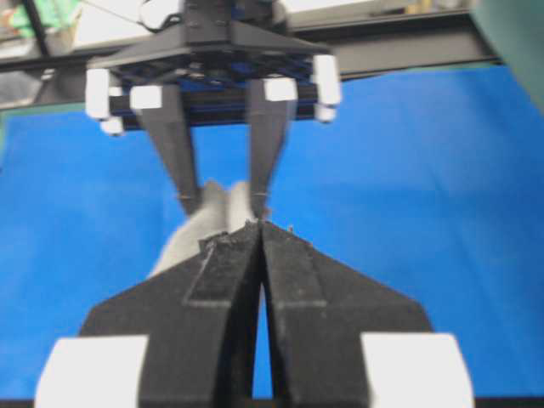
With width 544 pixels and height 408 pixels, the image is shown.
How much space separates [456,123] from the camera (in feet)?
2.134

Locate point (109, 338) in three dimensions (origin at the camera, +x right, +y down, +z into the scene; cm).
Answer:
(-2.3, 1.8, 8.0)

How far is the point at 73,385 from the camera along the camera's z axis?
0.239ft

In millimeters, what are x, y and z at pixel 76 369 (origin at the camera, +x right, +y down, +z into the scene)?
(-27, 22, 77)

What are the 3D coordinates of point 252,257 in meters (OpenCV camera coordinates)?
(-0.004, 0.010, 0.124)

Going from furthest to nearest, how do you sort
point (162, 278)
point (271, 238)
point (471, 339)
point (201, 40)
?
1. point (471, 339)
2. point (201, 40)
3. point (271, 238)
4. point (162, 278)

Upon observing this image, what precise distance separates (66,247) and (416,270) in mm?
332

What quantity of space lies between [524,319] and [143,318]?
424 millimetres

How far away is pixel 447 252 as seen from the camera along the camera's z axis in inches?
19.73

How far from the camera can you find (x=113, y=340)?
0.261 ft

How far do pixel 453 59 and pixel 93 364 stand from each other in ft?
2.588

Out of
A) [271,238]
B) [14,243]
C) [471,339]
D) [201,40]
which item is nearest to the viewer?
[271,238]

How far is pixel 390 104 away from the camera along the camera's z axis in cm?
69.3

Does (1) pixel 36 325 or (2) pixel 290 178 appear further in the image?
(2) pixel 290 178

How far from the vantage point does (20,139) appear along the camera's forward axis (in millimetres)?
697

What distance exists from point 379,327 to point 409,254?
43.7cm

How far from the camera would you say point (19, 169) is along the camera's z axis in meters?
0.648

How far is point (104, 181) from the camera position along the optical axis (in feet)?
2.025

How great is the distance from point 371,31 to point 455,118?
26.5 cm

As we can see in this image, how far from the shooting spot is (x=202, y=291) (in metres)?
0.097

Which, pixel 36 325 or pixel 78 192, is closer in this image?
pixel 36 325

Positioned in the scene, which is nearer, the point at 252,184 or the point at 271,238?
the point at 271,238

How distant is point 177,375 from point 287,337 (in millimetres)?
17
